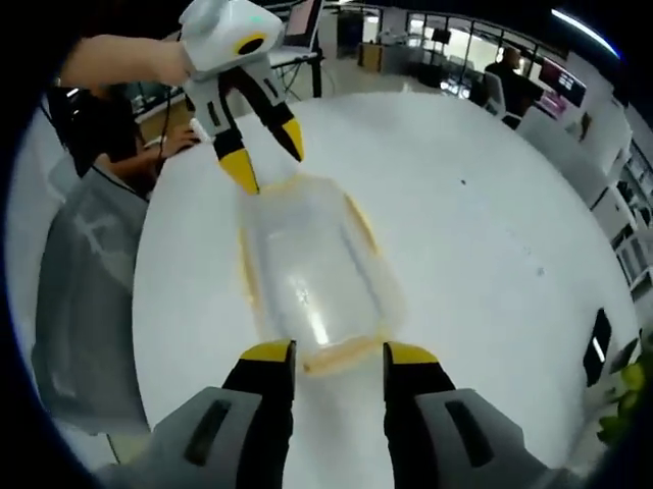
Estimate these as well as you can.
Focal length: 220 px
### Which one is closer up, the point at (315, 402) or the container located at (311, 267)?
The point at (315, 402).

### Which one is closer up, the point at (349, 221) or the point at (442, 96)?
The point at (349, 221).

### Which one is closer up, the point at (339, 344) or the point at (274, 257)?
The point at (339, 344).

